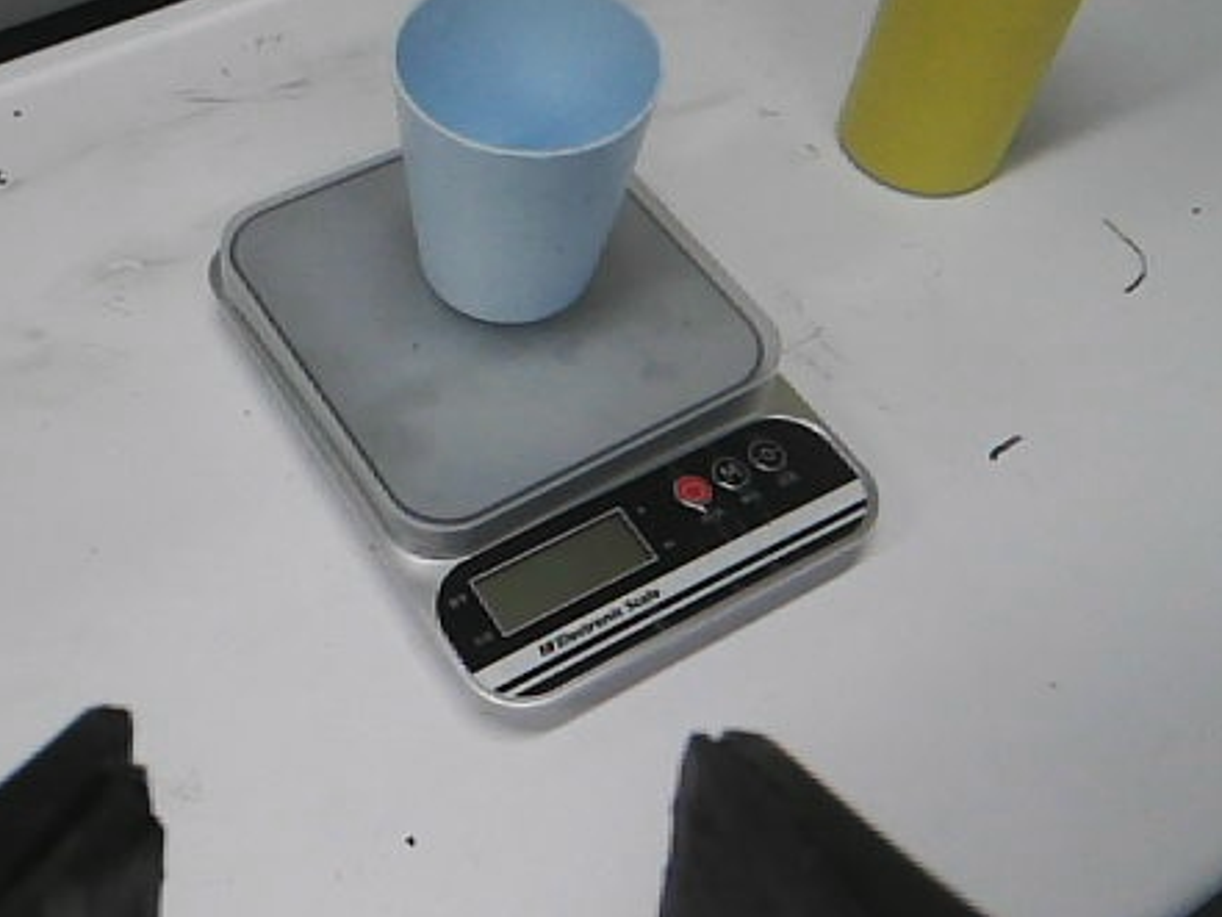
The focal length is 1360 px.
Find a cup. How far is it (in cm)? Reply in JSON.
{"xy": [530, 67], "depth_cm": 41.2}
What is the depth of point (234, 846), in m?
0.375
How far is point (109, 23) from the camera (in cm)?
56.4
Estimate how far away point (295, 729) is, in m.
0.394
